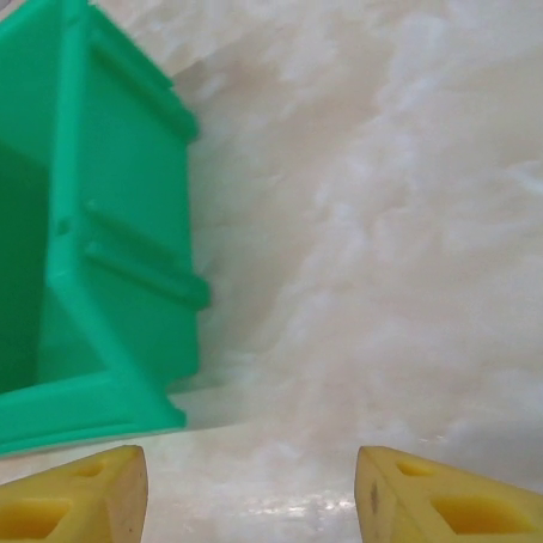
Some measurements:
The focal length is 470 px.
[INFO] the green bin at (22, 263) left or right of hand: Left
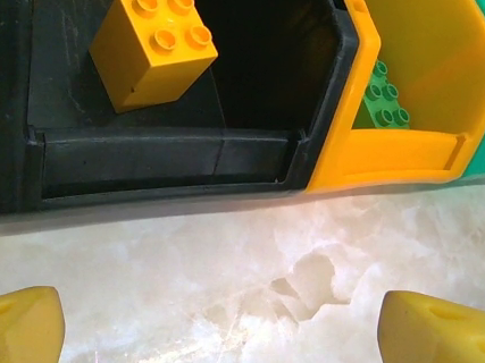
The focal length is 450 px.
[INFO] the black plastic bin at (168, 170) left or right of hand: Left
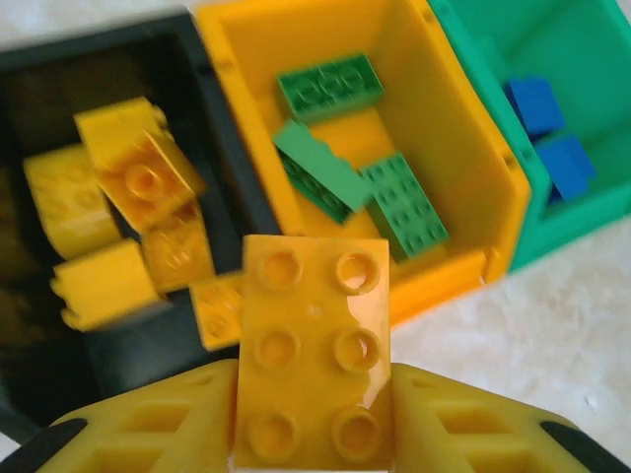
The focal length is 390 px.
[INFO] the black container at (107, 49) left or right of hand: Left
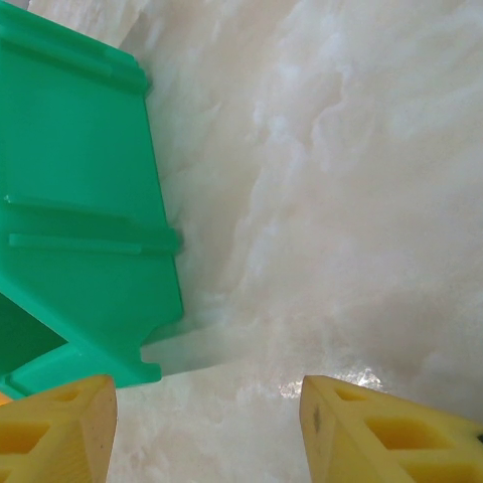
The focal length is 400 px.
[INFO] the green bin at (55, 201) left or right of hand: Left
